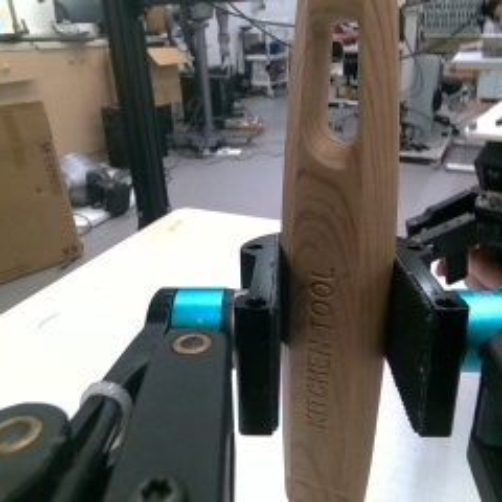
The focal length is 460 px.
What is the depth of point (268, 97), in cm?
521.1
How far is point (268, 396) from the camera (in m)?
0.081
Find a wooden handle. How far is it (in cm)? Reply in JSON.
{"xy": [339, 178], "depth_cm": 8.4}
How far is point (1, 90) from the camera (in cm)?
245.7
